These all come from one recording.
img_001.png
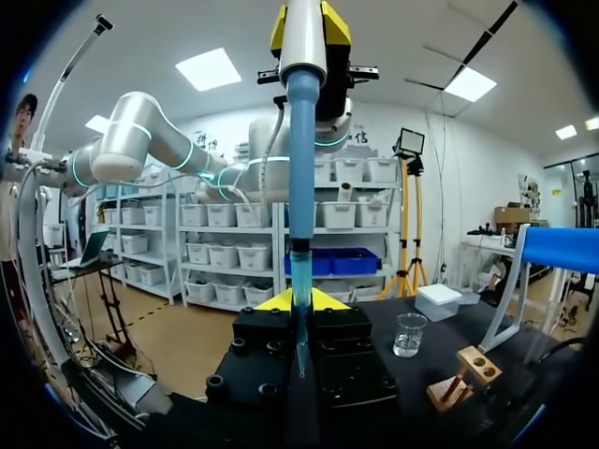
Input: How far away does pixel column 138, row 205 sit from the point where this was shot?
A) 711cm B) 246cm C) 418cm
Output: B)
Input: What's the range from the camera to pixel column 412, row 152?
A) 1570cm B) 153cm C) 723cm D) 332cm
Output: B)
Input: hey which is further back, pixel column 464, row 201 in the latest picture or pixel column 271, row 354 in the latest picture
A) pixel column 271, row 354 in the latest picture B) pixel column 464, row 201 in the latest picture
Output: B)
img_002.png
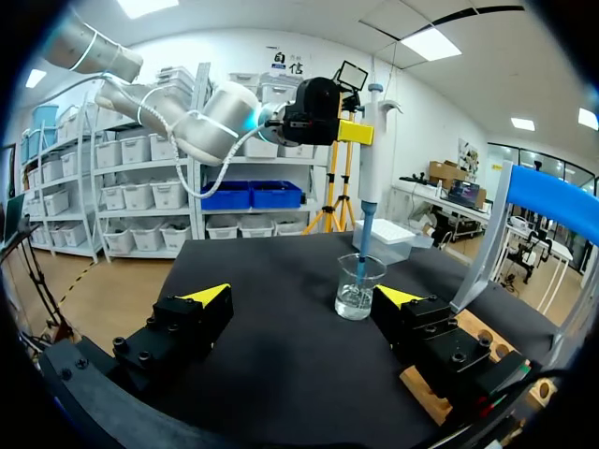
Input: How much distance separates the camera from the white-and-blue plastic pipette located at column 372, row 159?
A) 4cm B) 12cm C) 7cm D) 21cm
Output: D)
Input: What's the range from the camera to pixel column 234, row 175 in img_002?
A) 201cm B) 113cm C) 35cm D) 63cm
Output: A)
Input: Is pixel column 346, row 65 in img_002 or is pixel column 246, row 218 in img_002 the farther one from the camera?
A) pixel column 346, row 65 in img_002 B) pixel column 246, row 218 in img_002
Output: B)
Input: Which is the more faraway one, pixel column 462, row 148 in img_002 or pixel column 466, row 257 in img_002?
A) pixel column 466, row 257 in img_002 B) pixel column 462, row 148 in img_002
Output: B)
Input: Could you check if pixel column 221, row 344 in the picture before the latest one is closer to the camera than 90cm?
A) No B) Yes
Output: A)
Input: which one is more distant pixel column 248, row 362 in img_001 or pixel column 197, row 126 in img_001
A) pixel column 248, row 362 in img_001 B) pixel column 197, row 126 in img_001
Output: B)
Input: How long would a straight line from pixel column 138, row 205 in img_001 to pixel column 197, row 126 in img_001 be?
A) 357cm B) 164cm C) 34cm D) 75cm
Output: B)
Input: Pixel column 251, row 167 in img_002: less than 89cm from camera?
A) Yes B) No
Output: B)
